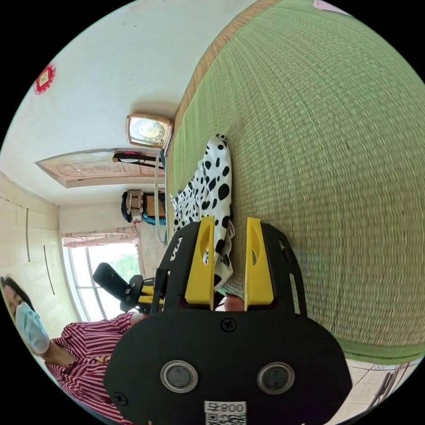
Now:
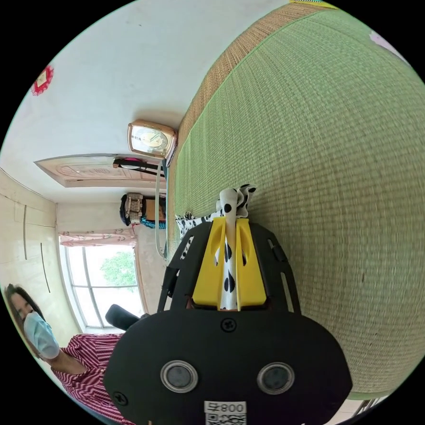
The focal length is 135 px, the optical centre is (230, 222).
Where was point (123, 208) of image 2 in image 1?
[125, 205]
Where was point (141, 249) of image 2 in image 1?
[144, 246]
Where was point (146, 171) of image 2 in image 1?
[145, 163]
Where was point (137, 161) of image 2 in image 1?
[136, 154]
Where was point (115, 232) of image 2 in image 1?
[118, 230]
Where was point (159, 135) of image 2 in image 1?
[156, 125]
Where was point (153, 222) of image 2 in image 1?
[153, 218]
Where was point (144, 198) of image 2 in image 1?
[144, 195]
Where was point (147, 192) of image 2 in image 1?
[147, 189]
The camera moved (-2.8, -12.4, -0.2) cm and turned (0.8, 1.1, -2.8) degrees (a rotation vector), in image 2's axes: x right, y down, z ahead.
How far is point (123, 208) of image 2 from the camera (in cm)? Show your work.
Same point in image 1: (125, 205)
Lens distortion: too large to triangulate
Depth by eye ≈ 194.6 cm
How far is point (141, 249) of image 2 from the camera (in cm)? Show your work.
Same point in image 1: (144, 246)
Lens distortion: too large to triangulate
Depth by eye ≈ 278.6 cm
